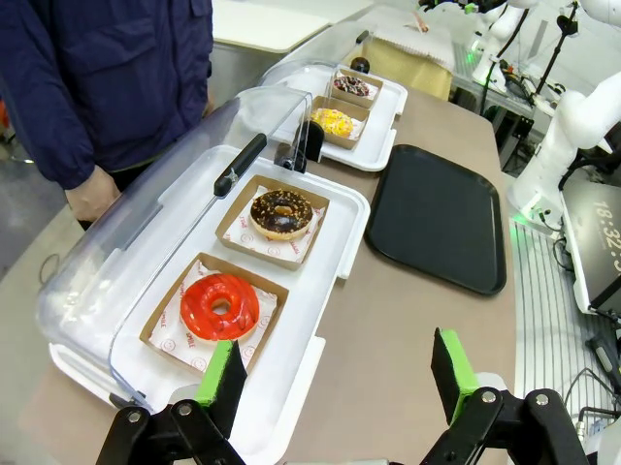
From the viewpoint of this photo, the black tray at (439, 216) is 24.7 in away.
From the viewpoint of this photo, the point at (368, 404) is 15.1 in away.
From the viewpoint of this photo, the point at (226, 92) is 51.1 in away.
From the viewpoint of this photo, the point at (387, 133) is 29.5 in away.
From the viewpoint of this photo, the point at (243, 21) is 47.6 in away.
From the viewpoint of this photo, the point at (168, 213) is 19.9 in away.
